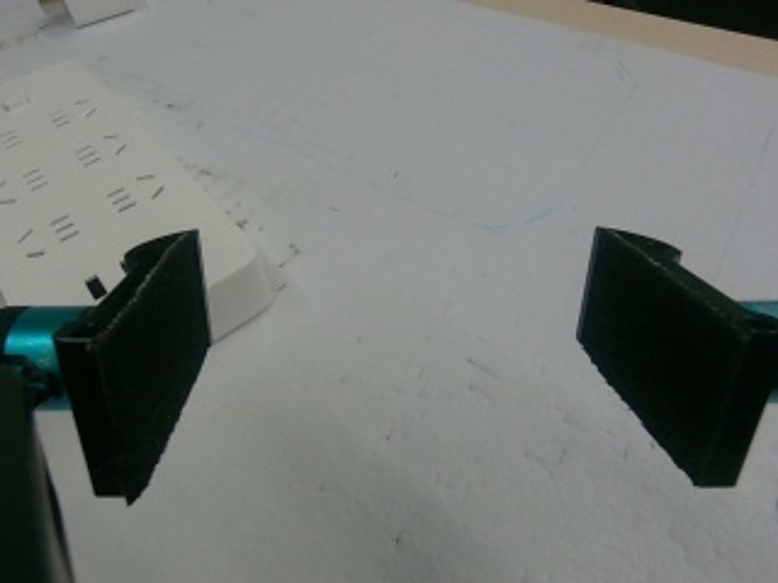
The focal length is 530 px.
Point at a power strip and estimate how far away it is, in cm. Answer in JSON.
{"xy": [74, 188], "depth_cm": 23.2}
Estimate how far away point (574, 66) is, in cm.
31.9
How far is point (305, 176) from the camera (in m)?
0.27
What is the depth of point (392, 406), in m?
0.19
